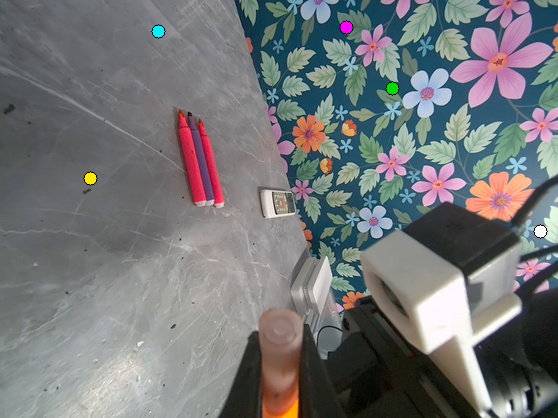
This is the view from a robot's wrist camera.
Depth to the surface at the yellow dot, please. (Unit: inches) about 8.7 inches
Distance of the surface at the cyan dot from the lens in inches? about 12.7 inches
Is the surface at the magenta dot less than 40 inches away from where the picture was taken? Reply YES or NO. YES
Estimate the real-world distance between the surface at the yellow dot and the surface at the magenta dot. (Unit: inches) about 21.5 inches
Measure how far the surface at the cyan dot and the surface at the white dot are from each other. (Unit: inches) about 31.0 inches
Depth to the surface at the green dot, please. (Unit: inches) about 19.9 inches
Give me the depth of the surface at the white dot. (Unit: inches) about 19.0 inches
